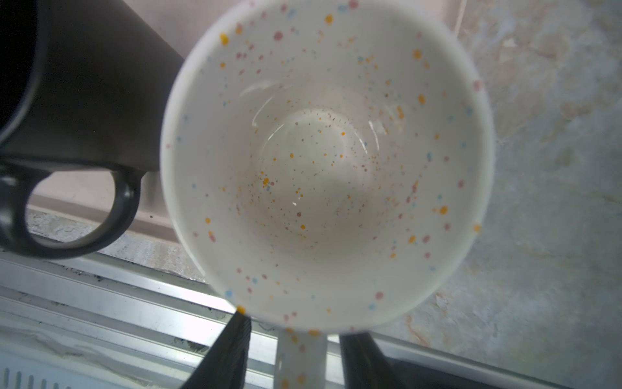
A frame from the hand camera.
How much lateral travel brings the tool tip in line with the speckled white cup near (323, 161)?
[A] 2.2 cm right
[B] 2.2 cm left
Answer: [A]
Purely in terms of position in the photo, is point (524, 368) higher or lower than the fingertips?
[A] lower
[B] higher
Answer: [A]
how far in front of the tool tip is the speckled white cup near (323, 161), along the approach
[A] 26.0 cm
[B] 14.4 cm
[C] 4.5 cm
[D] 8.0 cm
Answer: [D]
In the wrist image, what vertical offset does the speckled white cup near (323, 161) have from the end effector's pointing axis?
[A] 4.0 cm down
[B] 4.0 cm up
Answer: [B]
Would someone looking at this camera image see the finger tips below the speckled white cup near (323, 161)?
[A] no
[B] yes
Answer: [B]
